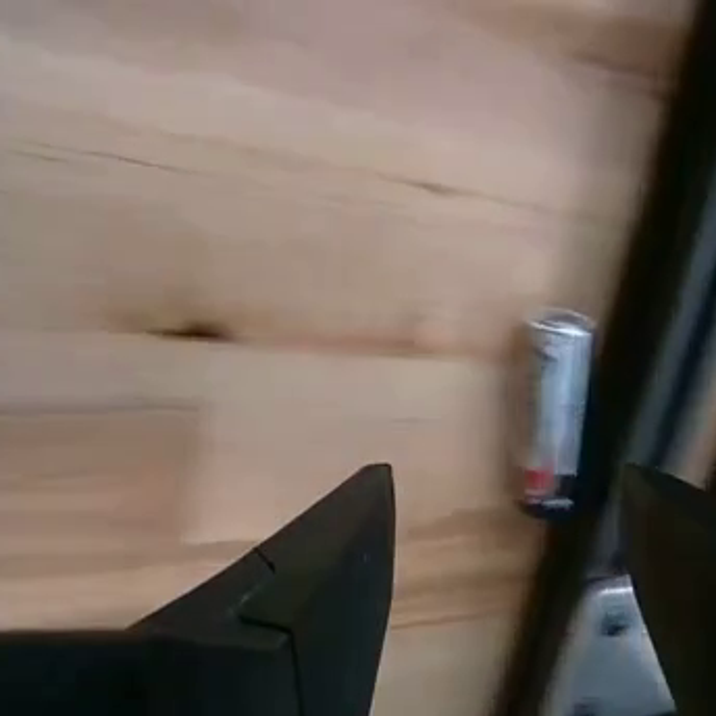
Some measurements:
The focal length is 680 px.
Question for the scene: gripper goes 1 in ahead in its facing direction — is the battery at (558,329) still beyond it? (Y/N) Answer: Y
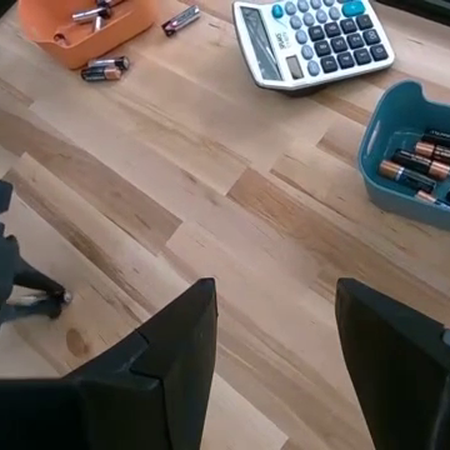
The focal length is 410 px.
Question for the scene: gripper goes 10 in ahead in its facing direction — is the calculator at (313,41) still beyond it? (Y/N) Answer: Y
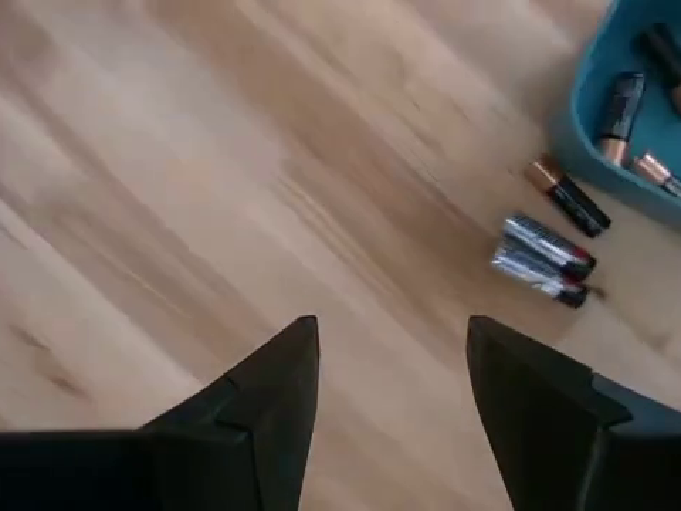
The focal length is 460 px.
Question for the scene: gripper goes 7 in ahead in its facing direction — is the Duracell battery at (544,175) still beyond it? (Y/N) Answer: N
